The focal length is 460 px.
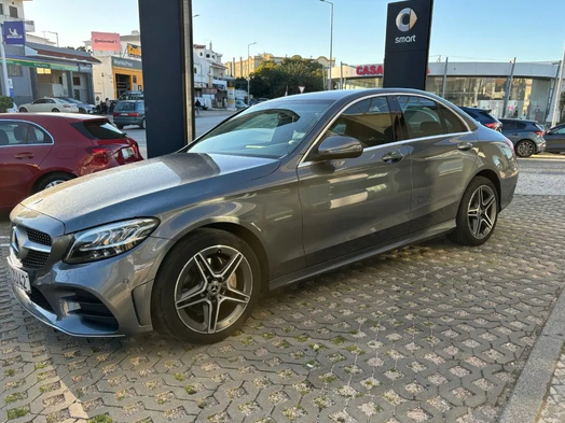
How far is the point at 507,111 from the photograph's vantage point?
1643 inches

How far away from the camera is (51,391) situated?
2.70 m

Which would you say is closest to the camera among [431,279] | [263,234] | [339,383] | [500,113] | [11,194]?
[339,383]

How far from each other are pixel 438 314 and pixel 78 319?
2.60 metres

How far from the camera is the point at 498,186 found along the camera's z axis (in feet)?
17.6

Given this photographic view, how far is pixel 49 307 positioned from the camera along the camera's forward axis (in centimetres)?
297

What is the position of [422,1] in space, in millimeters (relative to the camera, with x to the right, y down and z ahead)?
(3279, -4933, 10963)

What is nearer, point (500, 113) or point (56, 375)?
point (56, 375)

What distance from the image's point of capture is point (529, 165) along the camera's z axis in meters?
14.4

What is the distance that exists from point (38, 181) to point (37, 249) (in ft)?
13.7

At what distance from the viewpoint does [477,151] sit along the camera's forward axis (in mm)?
5007

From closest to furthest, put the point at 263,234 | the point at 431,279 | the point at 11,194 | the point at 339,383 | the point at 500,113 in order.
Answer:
1. the point at 339,383
2. the point at 263,234
3. the point at 431,279
4. the point at 11,194
5. the point at 500,113

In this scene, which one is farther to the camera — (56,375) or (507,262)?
(507,262)

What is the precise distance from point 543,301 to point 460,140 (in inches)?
72.7

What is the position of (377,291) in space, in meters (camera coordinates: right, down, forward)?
(0.84, 0.70, 4.06)

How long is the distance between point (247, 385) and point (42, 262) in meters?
1.51

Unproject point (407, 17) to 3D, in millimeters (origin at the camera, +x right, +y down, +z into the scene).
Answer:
(2994, -4661, 11219)

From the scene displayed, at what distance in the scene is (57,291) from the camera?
287 cm

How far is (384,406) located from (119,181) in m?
2.34

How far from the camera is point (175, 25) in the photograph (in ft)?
22.4

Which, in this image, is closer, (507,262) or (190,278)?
(190,278)

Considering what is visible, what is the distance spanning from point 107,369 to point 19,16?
7332cm

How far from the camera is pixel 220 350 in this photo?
3.13m
